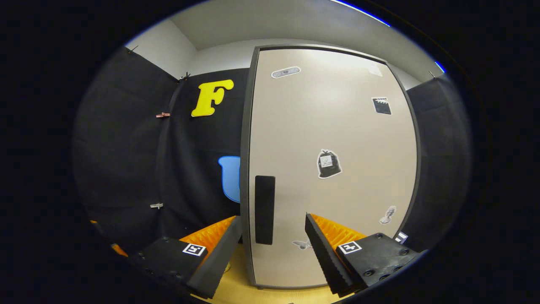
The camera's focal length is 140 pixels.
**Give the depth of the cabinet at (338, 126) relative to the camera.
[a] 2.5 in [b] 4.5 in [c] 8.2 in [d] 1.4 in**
[c]

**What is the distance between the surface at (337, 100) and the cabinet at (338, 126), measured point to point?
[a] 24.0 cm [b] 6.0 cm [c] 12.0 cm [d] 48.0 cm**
[b]

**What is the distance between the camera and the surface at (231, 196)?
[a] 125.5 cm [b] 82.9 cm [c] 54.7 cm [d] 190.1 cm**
[c]

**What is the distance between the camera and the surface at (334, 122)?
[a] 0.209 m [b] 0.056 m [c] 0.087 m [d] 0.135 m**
[a]

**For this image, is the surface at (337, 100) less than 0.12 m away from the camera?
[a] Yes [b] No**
[b]

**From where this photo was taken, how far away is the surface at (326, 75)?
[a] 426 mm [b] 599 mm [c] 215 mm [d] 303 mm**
[c]

